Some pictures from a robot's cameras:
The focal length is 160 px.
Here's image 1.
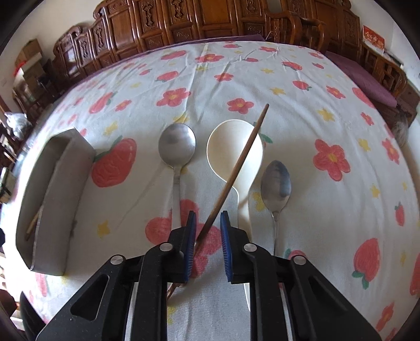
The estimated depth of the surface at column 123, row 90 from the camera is 0.297 meters.
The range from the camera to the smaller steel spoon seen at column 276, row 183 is 0.131 meters.
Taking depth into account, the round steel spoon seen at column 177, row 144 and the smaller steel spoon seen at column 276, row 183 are 0.107 meters apart.
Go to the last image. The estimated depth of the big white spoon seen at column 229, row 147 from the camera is 0.139 meters.
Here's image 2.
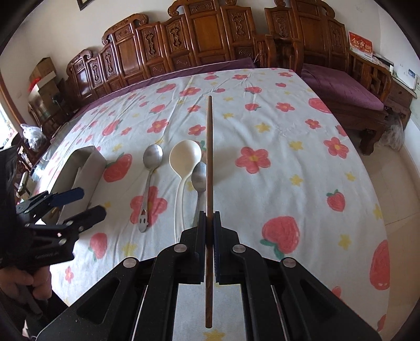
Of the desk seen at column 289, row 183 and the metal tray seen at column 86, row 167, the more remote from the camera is the metal tray.
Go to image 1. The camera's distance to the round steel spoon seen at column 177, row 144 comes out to 0.169 meters.
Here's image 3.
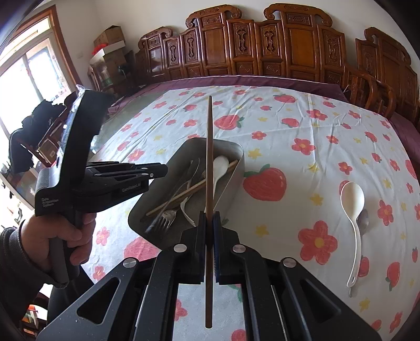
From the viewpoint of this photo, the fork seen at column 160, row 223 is 0.248 meters away.
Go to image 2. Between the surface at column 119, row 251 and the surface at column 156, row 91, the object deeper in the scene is the surface at column 156, row 91.
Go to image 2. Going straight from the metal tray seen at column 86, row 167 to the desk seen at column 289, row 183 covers 0.368 meters.
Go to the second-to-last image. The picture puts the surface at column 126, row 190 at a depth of 0.263 meters.
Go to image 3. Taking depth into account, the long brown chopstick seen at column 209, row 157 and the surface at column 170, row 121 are 0.433 meters apart.
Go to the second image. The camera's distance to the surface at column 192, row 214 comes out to 0.214 meters.
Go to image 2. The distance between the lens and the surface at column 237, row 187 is 0.226 meters.
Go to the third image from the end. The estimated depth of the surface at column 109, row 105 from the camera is 0.272 meters.
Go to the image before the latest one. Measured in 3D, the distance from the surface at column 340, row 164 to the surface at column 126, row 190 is 0.379 meters.
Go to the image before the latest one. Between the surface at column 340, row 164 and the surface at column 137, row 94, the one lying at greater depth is the surface at column 137, row 94.
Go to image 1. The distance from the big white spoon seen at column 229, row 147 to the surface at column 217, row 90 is 0.144 meters.
